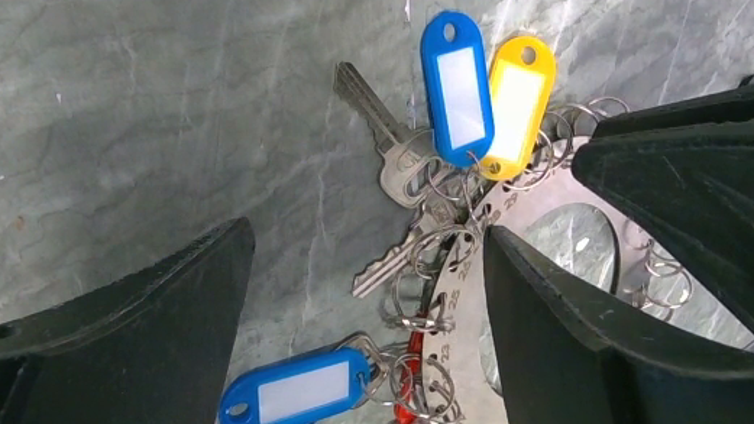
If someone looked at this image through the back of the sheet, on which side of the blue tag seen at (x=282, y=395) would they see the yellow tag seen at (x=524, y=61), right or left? left
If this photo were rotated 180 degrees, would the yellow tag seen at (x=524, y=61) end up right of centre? no
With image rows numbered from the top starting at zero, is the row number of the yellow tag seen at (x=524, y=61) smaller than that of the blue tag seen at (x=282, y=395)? yes
